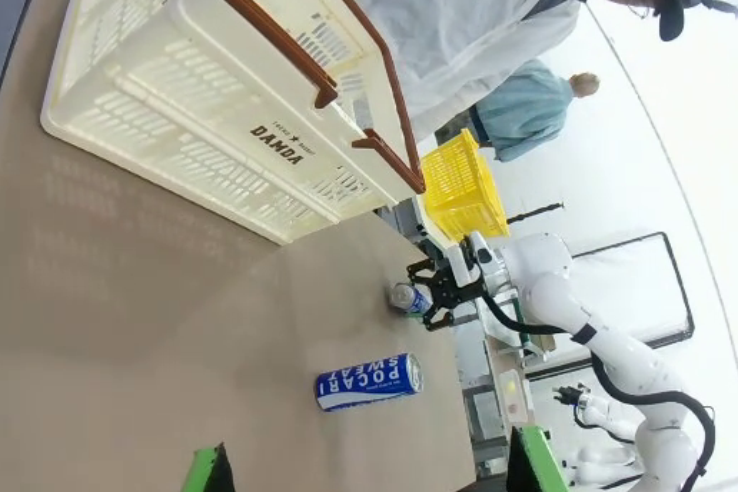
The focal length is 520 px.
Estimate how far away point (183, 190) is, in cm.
50.5
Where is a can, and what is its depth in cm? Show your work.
Pixel: (392, 378)
Opposite edges: (317, 394), (420, 371)
Size in the image = sqrt((420 - 317)^2 + (394 - 371)^2) = 106 px
Real size ≈ 13.6 cm
Distance from the camera = focal length * real size / size in the image = 520 * 13.6 / 106 = 66.7 cm
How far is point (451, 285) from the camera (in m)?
0.978
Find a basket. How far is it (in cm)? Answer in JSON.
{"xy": [230, 79], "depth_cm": 36.5}
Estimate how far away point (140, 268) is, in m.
0.448
